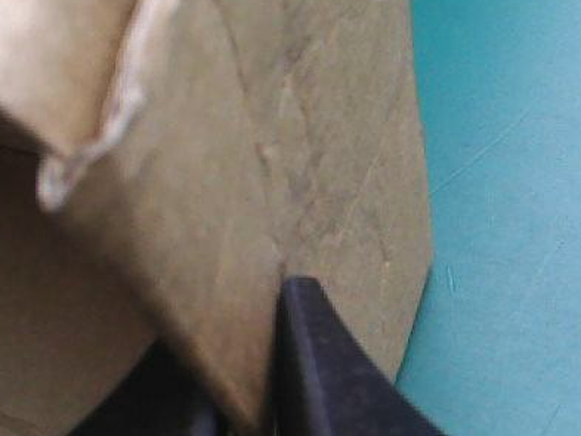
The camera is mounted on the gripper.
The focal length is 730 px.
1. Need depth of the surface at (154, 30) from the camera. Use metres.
0.068 metres
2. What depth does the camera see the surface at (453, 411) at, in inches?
8.8 inches
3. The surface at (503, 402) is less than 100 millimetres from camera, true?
no
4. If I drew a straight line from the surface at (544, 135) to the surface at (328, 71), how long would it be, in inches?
6.6 inches
